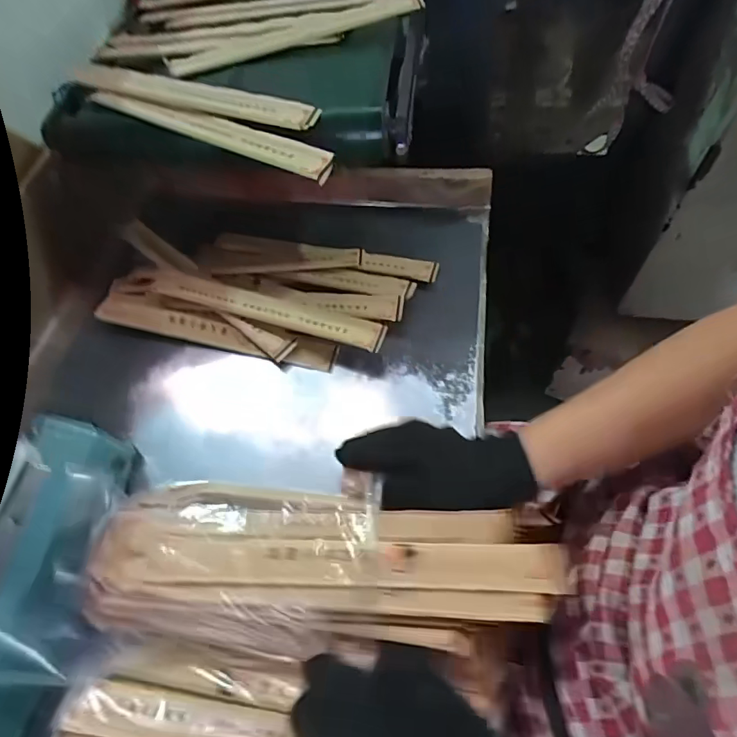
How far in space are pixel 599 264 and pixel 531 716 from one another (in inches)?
35.30

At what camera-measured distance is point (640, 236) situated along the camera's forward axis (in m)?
0.954

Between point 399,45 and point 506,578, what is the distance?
523 millimetres

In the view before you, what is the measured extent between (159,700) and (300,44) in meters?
0.571

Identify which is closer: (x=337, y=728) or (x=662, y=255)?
(x=337, y=728)

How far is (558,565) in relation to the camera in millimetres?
304

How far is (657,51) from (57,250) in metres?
0.776

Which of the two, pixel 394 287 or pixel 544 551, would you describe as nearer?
pixel 544 551

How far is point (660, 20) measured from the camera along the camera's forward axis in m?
0.582

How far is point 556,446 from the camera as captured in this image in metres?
0.324

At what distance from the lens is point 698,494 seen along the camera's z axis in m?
0.212

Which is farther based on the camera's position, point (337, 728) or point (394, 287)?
point (394, 287)

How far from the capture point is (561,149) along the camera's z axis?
0.781 meters

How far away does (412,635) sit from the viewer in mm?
297

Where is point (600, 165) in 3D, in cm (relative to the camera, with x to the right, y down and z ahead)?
(39.2, -34.3, 80.8)

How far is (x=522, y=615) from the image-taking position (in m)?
0.290

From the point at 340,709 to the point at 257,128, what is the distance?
0.439 m

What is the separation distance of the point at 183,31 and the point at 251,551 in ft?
1.795

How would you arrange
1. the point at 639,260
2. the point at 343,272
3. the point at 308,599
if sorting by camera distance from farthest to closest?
the point at 639,260 > the point at 343,272 > the point at 308,599

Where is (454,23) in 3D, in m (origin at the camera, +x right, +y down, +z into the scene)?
(0.136, -0.543, 0.753)

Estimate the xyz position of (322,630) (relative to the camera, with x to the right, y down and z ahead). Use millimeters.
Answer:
(-29, 166, 303)

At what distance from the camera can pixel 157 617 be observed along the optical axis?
30.8 cm

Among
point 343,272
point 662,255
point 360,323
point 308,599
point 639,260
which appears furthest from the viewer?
point 639,260
